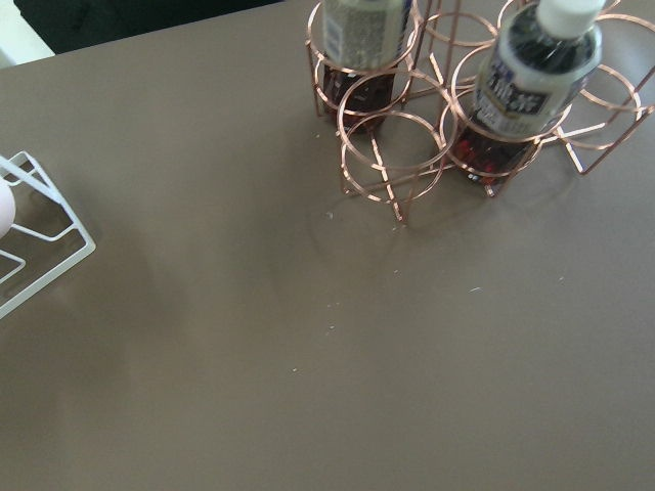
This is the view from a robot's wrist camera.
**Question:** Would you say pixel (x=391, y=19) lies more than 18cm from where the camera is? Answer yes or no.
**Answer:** yes

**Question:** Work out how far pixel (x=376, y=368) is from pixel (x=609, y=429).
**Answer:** 19cm

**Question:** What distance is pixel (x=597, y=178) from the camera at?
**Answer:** 45cm

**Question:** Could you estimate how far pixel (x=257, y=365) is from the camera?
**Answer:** 41cm

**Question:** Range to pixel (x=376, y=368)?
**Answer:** 41cm

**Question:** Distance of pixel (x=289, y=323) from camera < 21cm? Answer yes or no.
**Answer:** no

